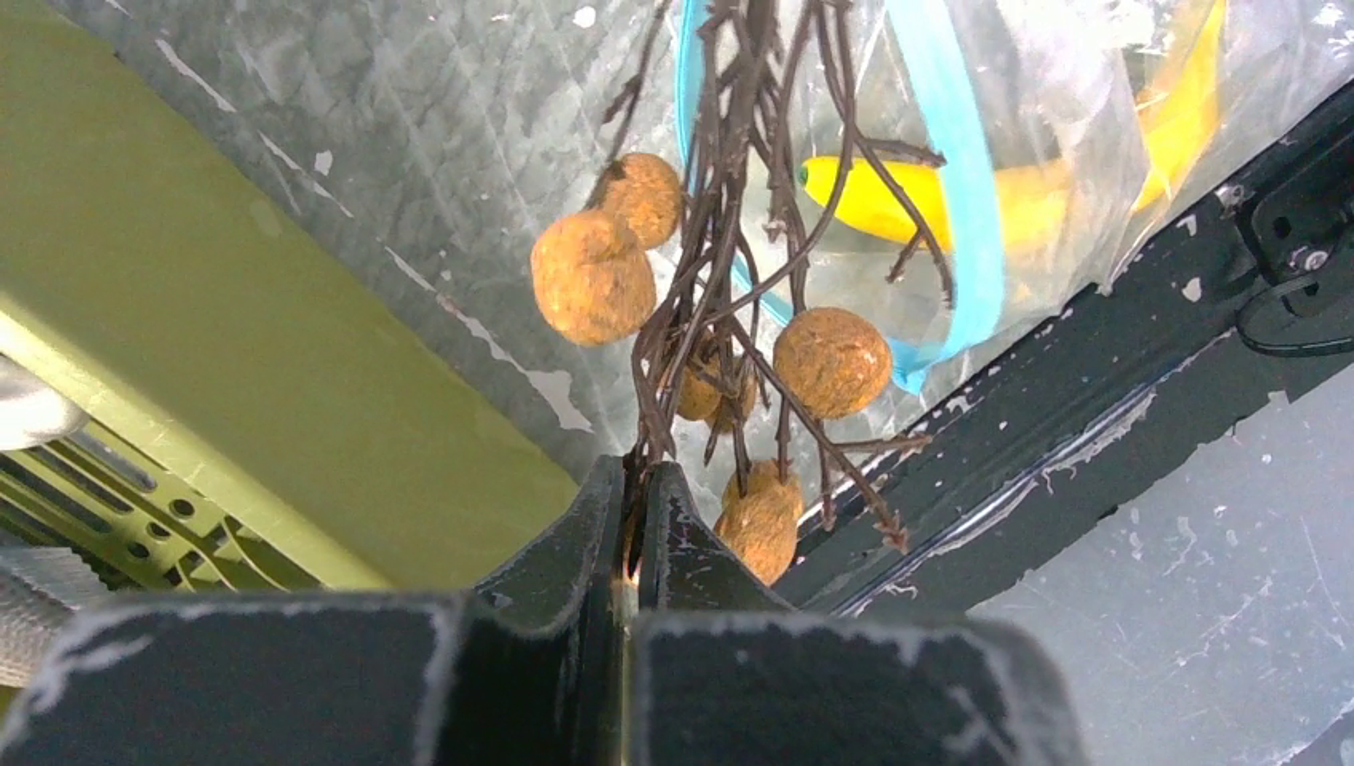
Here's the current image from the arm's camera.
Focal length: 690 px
Operator: Does the yellow banana fail to be nearer the camera than the brown ball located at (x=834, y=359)?
Robot: Yes.
Operator: With one ping from a sonar on the camera, would it pick up the echo off the brown ball after the one off the yellow banana?
Robot: No.
Operator: Sliding the brown ball away from the yellow banana? Push it right or left, as the camera sees it?
Robot: Left.
Operator: If I want to set a napkin beside the brown ball on the side away from the yellow banana, which side of the brown ball is that in the image, right or left?
Robot: Left.
